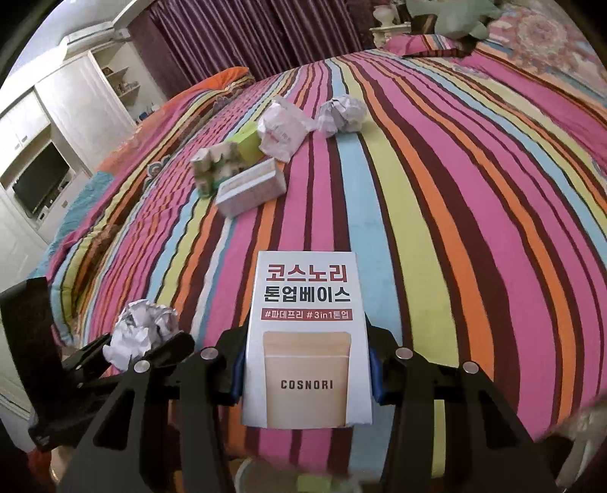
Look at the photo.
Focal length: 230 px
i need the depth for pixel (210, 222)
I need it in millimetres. 298
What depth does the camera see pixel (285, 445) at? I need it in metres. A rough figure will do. 0.12
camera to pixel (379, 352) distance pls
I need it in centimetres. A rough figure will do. 8
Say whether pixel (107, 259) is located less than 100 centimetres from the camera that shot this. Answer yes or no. Yes.
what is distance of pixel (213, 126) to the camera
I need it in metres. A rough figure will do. 0.70
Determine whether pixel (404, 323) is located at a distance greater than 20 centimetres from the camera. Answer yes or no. No.
